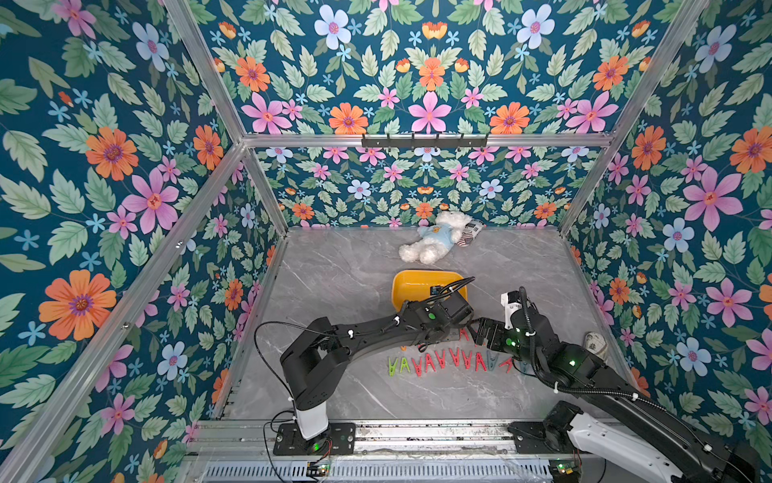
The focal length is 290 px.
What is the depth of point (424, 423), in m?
0.782
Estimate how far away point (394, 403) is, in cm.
81.5
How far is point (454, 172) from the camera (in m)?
1.070
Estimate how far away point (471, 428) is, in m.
0.769
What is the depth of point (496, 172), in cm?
106.7
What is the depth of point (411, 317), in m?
0.599
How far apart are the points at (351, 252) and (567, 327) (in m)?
0.800
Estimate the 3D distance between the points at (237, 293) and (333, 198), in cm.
47.5
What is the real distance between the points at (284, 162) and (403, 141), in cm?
43.0
